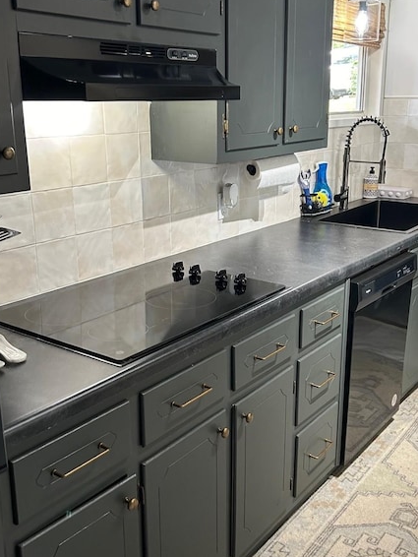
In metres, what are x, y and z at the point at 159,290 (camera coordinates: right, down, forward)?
(-0.16, 0.04, 2.09)

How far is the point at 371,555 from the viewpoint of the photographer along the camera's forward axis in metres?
2.24

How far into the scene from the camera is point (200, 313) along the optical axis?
1.85m

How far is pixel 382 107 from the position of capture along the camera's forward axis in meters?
3.89

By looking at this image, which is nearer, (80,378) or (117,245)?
(80,378)

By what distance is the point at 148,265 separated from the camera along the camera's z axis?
239 centimetres

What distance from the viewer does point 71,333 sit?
172cm

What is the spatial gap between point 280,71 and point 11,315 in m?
1.35

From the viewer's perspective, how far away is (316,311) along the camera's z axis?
88.9 inches

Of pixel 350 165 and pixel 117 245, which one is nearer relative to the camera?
pixel 117 245

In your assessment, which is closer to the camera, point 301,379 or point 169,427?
point 169,427

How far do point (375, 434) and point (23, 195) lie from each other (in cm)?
198

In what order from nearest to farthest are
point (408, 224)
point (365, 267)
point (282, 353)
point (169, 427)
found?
1. point (169, 427)
2. point (282, 353)
3. point (365, 267)
4. point (408, 224)

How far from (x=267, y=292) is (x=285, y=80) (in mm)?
909

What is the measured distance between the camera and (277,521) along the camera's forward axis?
2307mm

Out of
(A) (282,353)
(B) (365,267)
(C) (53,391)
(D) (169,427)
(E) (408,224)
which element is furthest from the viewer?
(E) (408,224)

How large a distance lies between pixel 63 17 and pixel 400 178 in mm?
2871

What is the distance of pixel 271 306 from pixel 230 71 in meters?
0.82

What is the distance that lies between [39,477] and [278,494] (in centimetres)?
117

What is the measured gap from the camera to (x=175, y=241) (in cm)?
254

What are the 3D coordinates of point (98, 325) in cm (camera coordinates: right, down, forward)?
(-31, 13, 179)

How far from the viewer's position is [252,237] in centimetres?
286

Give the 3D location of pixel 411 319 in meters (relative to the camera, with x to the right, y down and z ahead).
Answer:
(1.01, 0.20, 3.11)
